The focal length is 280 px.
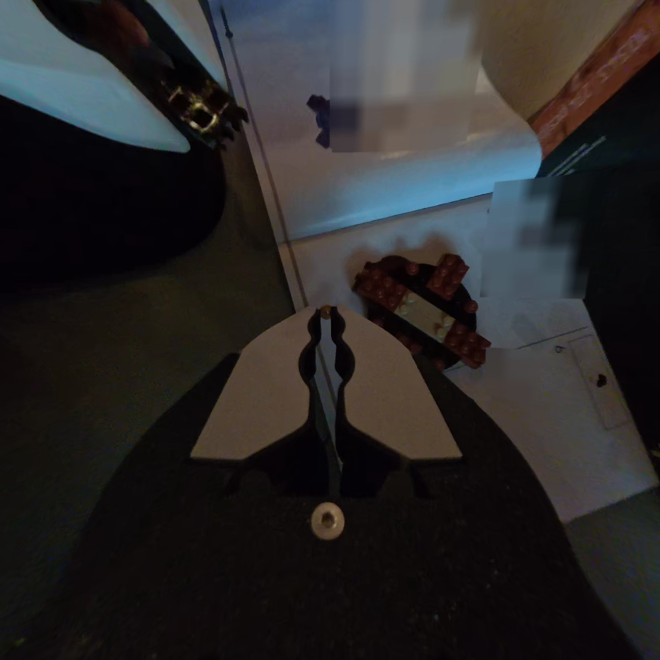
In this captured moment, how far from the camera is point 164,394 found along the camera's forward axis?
15.0cm

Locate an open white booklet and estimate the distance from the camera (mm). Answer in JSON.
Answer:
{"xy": [393, 200], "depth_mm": 173}

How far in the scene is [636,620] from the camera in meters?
0.147

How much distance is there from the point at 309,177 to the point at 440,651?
192mm

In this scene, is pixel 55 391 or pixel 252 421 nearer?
pixel 252 421

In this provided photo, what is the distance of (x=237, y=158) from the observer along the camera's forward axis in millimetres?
175

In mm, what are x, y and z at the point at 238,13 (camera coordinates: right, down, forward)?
(-63, -218, 191)

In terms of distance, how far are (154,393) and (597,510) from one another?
0.833 feet

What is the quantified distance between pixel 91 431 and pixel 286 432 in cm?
13.9

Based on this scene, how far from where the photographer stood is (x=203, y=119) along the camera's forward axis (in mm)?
89

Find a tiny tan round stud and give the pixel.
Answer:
(326, 312)

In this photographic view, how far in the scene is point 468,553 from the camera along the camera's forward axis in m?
0.045

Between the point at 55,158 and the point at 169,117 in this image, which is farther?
the point at 55,158

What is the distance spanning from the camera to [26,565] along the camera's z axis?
132 millimetres

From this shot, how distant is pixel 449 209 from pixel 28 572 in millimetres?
298

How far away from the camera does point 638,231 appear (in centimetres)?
13.9

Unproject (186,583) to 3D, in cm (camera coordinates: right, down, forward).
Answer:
(-2.2, 3.9, 4.2)

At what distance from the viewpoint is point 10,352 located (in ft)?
0.483

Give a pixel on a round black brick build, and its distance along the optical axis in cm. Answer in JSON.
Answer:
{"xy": [421, 314], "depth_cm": 15.6}

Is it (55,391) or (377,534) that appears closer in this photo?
(377,534)
